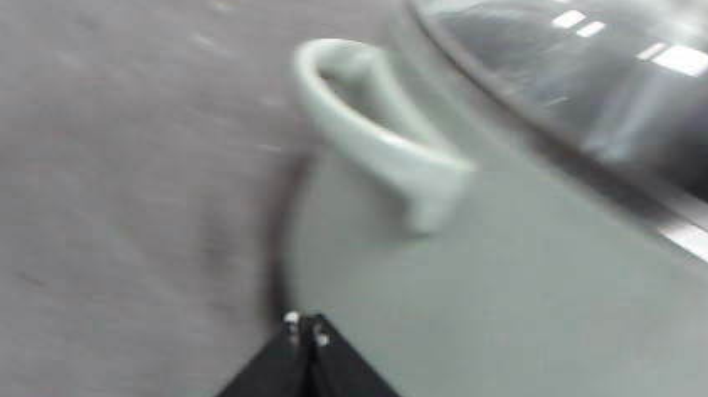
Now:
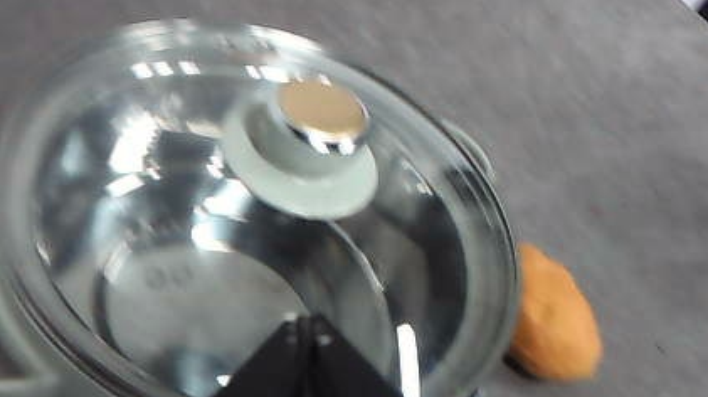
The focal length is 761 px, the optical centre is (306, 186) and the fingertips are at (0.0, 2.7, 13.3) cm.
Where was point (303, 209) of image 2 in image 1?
out of view
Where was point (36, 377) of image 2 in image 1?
[445, 160]
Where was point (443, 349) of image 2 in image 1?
out of view
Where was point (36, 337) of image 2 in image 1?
[454, 113]
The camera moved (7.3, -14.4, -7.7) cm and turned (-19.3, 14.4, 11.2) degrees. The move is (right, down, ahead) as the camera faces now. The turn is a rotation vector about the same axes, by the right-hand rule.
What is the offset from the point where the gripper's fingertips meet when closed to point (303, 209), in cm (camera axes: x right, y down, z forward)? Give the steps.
Match in image 1: out of view, so can't triangulate
Depth ≈ 30.4 cm
Right of the camera = (x − centre x) × depth / focal length = (303 − 306) × 30.4 / 761 = -0.1 cm
Down from the camera = (y − centre y) × depth / focal length = (209 − 186) × 30.4 / 761 = 0.9 cm
Offset = (right, down, depth) − fingertips = (-0.1, 0.9, 30.4) − (0.0, 2.7, 13.3) = (-0.1, -1.8, 17.1) cm
Would closing now pinch that exact spot? no
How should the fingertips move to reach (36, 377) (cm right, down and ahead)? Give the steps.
Match in image 1: (445, 160)
Lens distortion: small
Corrected for the turn = (445, 160) rotated by (19.3, -14.4, -11.2) degrees = (220, -117)
Shift in y = -117 − 377 = -494 px
Pixels from centre = -117 − 186 = -303 px
Depth = (focal length × move down − pixels from centre × move ahead) / shift = (761 × (-14.4) − (-303) × (-7.7)) / (-494) = (-10958.4 − 2333.1) / (-494) = -13291.5 / (-494) = 26.9 cm
Right of the camera = (x − centre x) × depth / focal length = (36 − 306) × 26.9 / 761 = -9.5 cm
Down from the camera = (y − centre y) × depth / focal length = (377 − 186) × 26.9 / 761 = 6.8 cm
Offset = (right, down, depth) − fingertips = (-9.5, 6.8, 26.9) − (0.0, 2.7, 13.3) = (-9.5, 4.1, 13.6) cm
Would closing now pinch that exact spot? no
